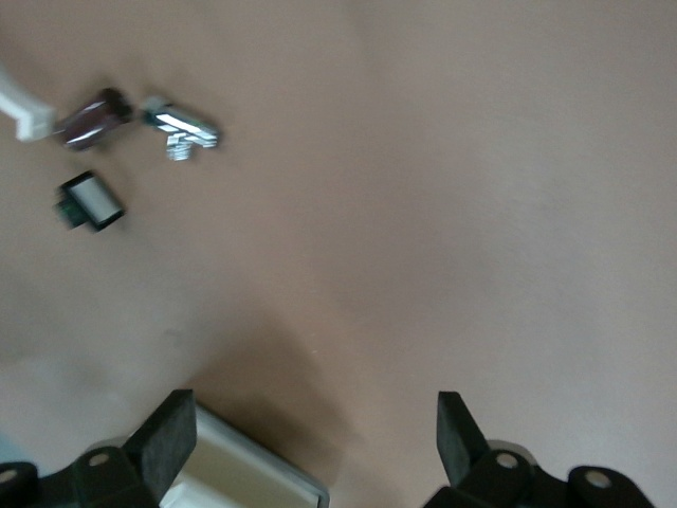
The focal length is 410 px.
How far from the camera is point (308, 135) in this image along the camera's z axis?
319mm

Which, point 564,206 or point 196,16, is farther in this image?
point 564,206

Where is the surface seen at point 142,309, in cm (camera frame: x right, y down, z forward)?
(-23.1, 5.9, 47.1)

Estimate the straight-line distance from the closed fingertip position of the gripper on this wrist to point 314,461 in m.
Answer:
0.48

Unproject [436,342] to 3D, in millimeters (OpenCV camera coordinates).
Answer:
(95, 84, 411)

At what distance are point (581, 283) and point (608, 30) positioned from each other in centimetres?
19.0

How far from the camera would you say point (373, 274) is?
0.38 metres

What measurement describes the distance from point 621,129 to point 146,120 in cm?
34.5

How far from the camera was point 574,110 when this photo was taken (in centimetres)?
27.2

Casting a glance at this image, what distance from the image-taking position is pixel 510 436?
1.535 ft

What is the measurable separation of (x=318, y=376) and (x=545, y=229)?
0.29 meters

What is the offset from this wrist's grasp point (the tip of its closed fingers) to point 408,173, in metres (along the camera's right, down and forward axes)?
(0.062, -0.129, 0.155)

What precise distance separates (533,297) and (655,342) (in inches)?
4.50

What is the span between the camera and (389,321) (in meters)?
0.41

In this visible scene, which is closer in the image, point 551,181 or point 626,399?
point 551,181

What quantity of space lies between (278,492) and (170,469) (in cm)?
54.9

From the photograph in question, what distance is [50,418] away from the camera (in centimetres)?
66.7

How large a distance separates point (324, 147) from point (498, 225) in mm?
153

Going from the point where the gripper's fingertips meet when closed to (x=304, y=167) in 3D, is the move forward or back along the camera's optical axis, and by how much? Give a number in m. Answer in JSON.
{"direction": "forward", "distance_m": 0.170}

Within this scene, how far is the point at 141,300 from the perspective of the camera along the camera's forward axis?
0.46 meters

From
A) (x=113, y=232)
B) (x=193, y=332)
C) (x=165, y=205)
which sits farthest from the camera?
(x=193, y=332)

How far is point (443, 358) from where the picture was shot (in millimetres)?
420

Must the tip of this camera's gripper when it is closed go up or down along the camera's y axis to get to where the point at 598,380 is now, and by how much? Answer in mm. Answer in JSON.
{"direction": "down", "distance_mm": 56}

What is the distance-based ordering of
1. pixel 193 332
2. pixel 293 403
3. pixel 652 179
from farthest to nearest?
pixel 293 403 → pixel 193 332 → pixel 652 179

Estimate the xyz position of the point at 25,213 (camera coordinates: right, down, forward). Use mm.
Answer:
(-330, -47, 424)

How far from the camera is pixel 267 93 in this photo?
0.31 m

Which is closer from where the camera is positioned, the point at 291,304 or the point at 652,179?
the point at 652,179
